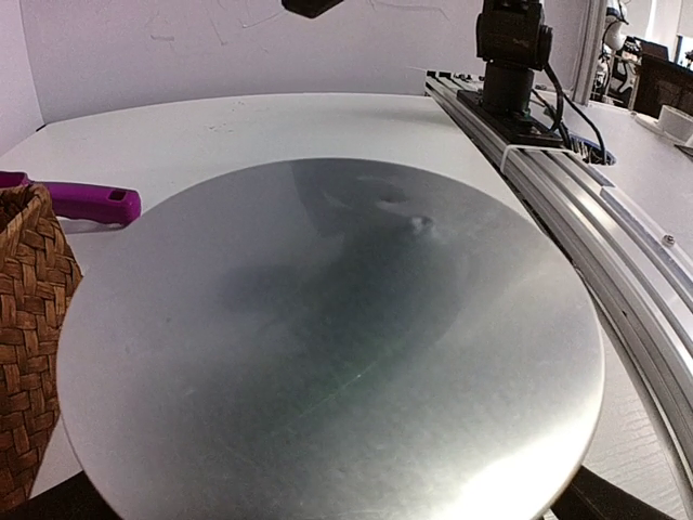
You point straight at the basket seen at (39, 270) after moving 124 mm to the left and 30 mm up.
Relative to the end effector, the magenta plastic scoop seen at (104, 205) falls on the left.
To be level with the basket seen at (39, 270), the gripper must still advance 43 mm.
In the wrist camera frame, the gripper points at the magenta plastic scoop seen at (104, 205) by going up.
